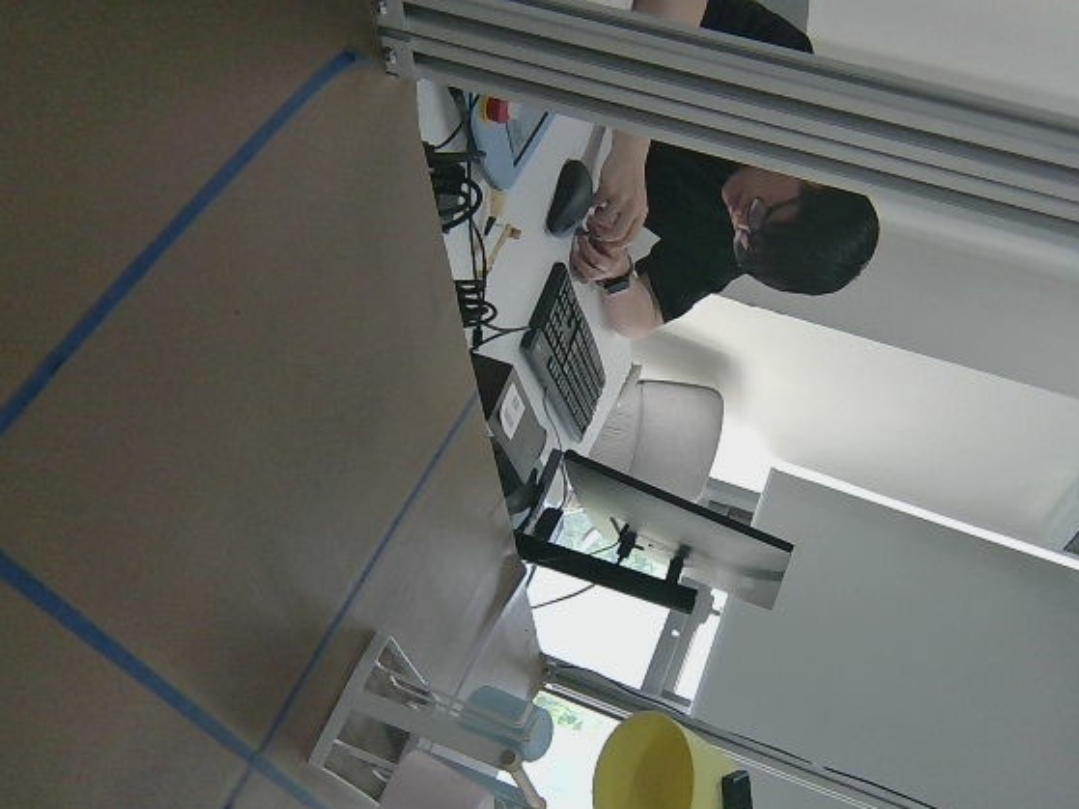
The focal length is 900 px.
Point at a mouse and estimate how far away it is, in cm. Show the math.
Pixel: (572, 195)
Edge pixels: (561, 235), (583, 163)
Size in the image = √((583 - 561)² + (235 - 163)²) = 75 px
Physical size ≈ 10.1 cm
Distance = focal length × physical size / size in the image = 900 × 10.1 / 75 = 121.2 cm
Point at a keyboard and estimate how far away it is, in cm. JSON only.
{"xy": [560, 346], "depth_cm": 138.6}
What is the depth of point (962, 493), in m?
2.811
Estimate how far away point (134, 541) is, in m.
0.511
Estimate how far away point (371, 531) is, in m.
0.788
